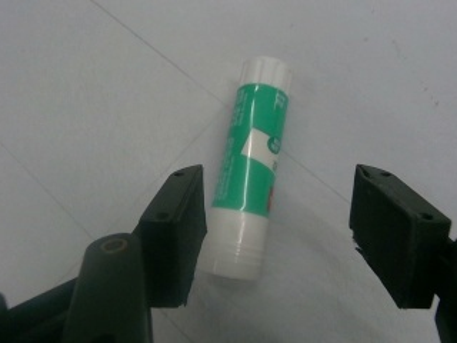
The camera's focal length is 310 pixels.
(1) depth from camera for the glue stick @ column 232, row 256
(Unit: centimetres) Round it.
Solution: 12 centimetres.
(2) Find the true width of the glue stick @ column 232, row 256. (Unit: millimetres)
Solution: 22 millimetres wide.
